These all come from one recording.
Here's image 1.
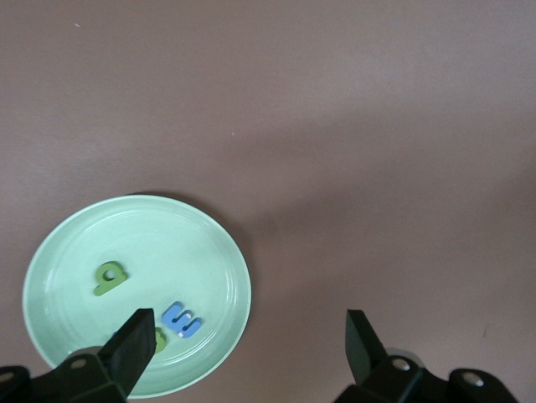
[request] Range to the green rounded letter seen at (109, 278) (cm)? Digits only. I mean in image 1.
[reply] 31.1
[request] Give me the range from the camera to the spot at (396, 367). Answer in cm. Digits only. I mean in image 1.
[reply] 10.3
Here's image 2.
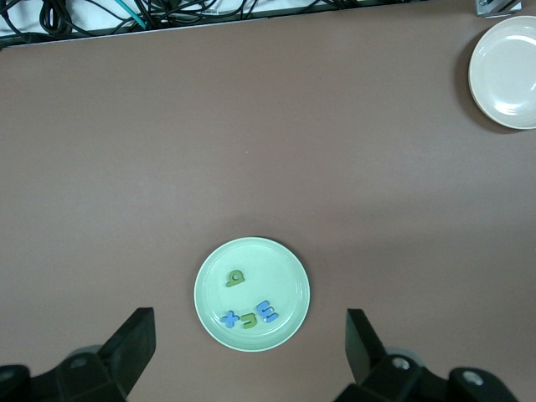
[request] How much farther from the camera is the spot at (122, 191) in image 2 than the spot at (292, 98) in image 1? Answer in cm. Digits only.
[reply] 25.7
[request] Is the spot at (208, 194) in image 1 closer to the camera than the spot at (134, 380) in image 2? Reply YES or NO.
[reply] NO
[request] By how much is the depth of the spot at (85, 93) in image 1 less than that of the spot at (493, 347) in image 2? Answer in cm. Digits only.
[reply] 30.9
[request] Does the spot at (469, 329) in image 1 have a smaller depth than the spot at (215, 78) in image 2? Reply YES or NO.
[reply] YES
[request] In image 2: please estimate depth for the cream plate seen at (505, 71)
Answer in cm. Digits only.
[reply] 59.0
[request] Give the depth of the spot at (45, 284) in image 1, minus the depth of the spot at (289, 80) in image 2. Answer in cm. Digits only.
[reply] -29.7
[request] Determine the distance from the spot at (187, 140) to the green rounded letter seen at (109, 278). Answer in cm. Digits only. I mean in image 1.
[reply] 15.3
